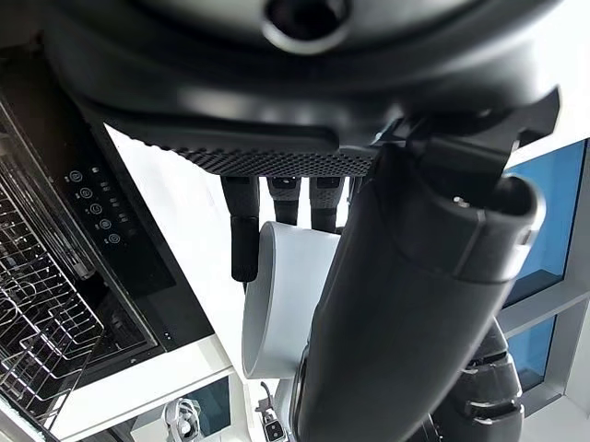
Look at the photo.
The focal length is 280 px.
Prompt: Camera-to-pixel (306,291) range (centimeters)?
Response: 14.1

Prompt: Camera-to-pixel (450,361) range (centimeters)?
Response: 7.6

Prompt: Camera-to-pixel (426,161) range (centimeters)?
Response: 6.0

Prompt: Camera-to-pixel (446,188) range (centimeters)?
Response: 6.0

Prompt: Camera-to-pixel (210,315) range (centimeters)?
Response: 51.2

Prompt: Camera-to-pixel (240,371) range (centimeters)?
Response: 57.1

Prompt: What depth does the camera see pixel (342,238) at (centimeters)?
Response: 8.4

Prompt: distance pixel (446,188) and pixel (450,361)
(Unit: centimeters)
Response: 4.8

